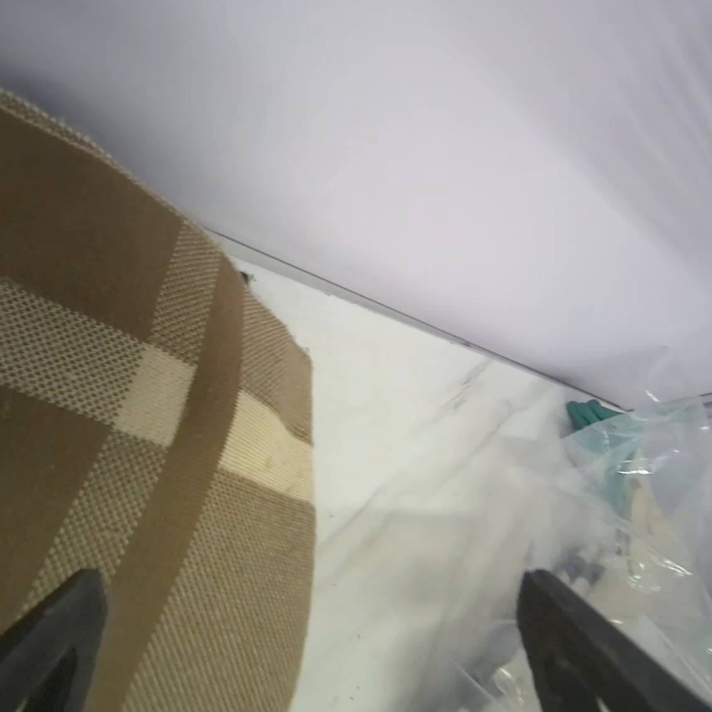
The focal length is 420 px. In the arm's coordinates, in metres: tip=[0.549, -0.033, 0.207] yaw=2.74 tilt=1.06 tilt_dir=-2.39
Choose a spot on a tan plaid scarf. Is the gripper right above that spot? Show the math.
Tan plaid scarf: pixel (20, 382)
Where the gripper would land: (188, 586)
Error right in the image: about -0.069 m
Error up in the image: about 0.059 m
Image right, in the arm's axes = (cos(yaw), sin(yaw)) = (cos(2.74), sin(2.74)) = (-0.920, 0.391)
Image up, in the arm's axes = (-sin(yaw), cos(yaw)) = (-0.391, -0.920)
Move = error right * image right + error up * image up = -0.069 * (-0.920, 0.391) + 0.059 * (-0.391, -0.920) = (0.040, -0.081) m
New position = tip + move = (0.549, -0.033) + (0.040, -0.081) = (0.589, -0.114) m
Distance to move = sqrt(0.040^2 + (-0.081)^2) = 0.090 m
Lined up (within 0.02 m)? 0.090 >= 0.02, so no
